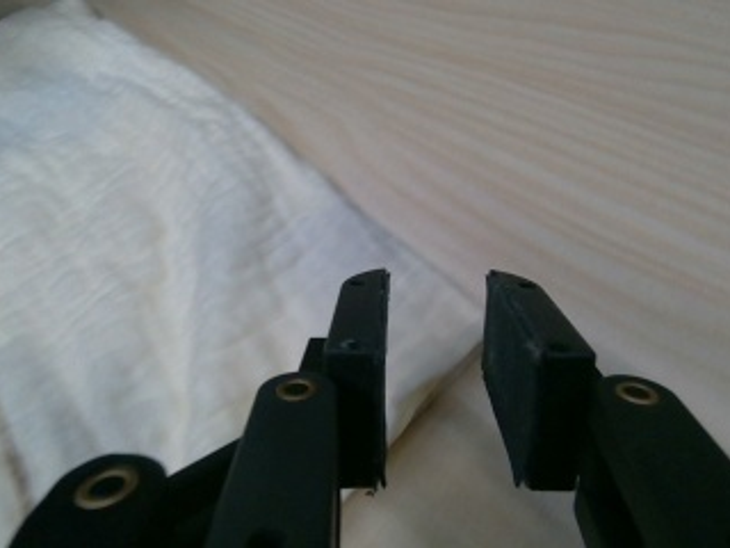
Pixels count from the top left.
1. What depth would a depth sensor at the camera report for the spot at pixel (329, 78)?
Estimated at 21.3 cm.
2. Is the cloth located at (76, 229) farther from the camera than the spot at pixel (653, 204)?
Yes
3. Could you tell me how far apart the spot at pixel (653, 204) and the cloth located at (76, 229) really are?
I'd say 20.5 cm.
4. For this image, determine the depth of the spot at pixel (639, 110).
The camera is 17.3 cm from the spot at pixel (639, 110).
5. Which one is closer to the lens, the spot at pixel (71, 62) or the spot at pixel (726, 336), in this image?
The spot at pixel (726, 336) is closer to the camera.
